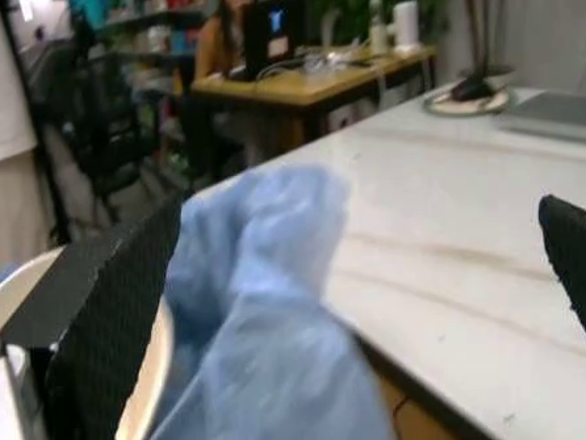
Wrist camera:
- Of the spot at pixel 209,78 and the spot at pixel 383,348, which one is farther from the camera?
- the spot at pixel 209,78
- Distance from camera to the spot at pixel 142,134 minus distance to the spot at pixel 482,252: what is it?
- 301 centimeters
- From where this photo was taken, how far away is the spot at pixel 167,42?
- 342 centimeters
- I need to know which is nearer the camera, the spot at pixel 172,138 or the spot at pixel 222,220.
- the spot at pixel 222,220
